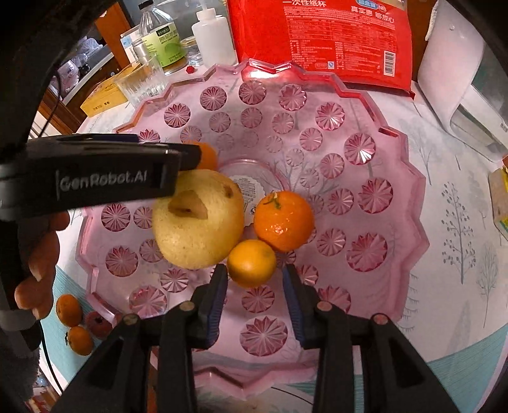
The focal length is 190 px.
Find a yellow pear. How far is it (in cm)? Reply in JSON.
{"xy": [197, 222], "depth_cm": 11.9}
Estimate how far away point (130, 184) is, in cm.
6.7
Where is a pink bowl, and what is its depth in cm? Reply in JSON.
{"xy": [410, 191], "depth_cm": 9.8}
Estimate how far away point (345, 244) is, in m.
0.125
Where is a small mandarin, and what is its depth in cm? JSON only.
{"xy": [251, 263], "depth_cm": 10.6}
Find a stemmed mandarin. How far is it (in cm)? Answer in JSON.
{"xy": [284, 219], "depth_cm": 12.7}
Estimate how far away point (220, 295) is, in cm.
9.0
